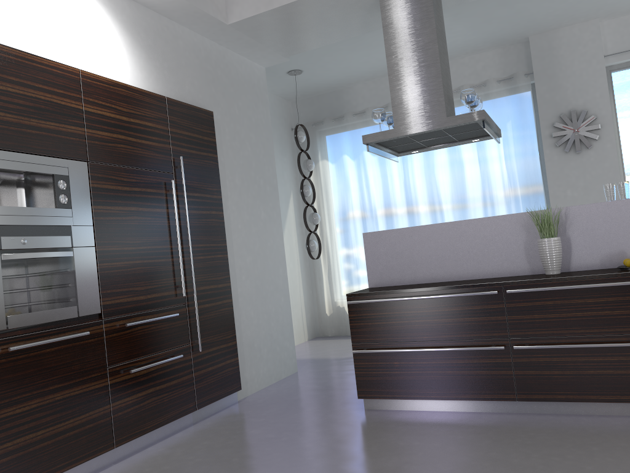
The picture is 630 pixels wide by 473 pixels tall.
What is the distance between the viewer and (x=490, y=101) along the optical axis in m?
6.78

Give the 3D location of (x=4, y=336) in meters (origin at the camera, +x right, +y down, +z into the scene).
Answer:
(-1.62, 0.52, 2.85)

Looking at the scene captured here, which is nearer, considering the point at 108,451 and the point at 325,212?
the point at 108,451

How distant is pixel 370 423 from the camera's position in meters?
3.65

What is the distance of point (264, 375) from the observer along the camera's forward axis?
5.08 metres

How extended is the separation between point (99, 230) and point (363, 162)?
470cm

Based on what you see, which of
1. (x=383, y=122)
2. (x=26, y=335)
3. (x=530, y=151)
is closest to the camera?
(x=26, y=335)

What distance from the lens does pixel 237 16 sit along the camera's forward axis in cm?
462

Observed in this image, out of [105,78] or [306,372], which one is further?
[306,372]

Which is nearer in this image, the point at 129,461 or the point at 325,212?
the point at 129,461

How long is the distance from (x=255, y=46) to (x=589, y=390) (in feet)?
13.1

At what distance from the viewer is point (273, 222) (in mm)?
5556

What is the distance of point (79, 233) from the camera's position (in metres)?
3.33

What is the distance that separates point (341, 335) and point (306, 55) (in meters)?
3.85

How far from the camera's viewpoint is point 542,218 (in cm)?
373

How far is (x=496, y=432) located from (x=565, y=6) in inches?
184

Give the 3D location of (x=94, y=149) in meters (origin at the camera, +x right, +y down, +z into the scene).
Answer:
(-1.42, -0.56, 3.51)

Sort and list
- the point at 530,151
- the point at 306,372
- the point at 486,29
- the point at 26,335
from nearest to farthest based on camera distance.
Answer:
the point at 26,335 → the point at 306,372 → the point at 486,29 → the point at 530,151

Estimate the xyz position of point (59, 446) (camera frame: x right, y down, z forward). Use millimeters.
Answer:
(-1425, 1168, 3042)

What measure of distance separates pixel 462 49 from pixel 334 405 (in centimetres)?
471

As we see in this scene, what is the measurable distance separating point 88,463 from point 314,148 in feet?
18.0

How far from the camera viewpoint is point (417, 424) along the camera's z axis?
352cm

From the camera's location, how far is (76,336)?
10.4ft
